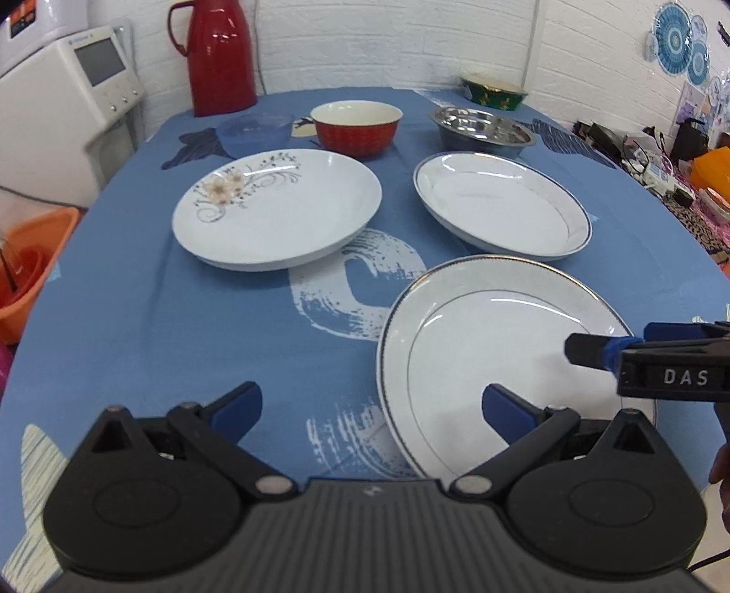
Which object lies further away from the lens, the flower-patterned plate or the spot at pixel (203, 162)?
spot at pixel (203, 162)
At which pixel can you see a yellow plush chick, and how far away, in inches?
No yellow plush chick in view.
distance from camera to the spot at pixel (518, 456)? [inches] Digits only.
2.7
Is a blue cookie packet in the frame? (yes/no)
No.
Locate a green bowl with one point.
(494, 93)
